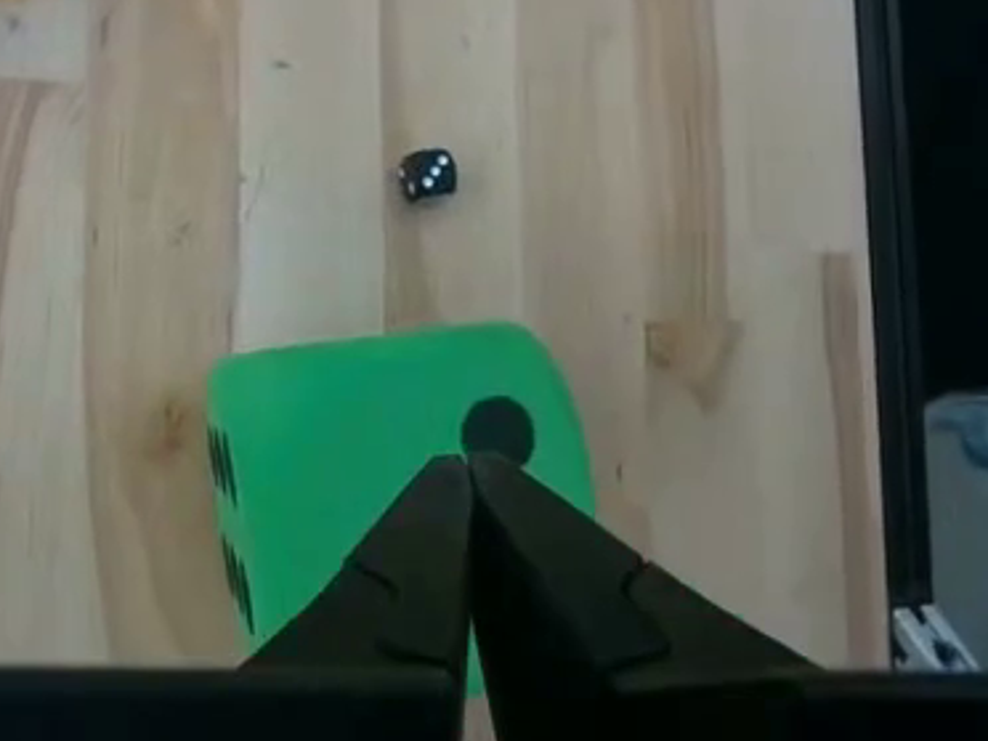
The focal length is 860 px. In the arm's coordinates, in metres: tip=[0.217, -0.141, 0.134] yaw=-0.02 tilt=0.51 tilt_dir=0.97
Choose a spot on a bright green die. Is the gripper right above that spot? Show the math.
Bright green die: at (338, 415)
Where the gripper would land: (342, 450)
Error right in the picture ~ 0.000 m
Error up in the picture ~ 0.008 m
Picture right, in the arm's axes = (cos(yaw), sin(yaw)) = (cos(-0.02), sin(-0.02)) = (1.000, -0.020)
Picture up, in the arm's axes = (-sin(yaw), cos(yaw)) = (0.020, 1.000)
Move = error right * picture right + error up * picture up = 0.000 * (1.000, -0.020) + 0.008 * (0.020, 1.000) = (0.000, 0.008) m
Goal = tip + move = (0.217, -0.141) + (0.000, 0.008) = (0.217, -0.133) m
Distance to move = sqrt(0.000**2 + 0.008**2) = 0.008 m
Lined up (within 0.02 m)? 0.008 < 0.02, so yes
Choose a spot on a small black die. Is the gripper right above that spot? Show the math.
Small black die: at (426, 171)
Where the gripper would land: (342, 450)
Error right in the picture ~ 0.041 m
Error up in the picture ~ 0.078 m
Picture right, in the arm's axes = (cos(yaw), sin(yaw)) = (cos(-0.02), sin(-0.02)) = (1.000, -0.020)
Picture up, in the arm's axes = (-sin(yaw), cos(yaw)) = (0.020, 1.000)
Move = error right * picture right + error up * picture up = 0.041 * (1.000, -0.020) + 0.078 * (0.020, 1.000) = (0.043, 0.077) m
Goal = tip + move = (0.217, -0.141) + (0.043, 0.077) = (0.260, -0.064) m
Distance to move = sqrt(0.043**2 + 0.077**2) = 0.088 m
Lined up (within 0.02 m)? 0.088 >= 0.02, so no
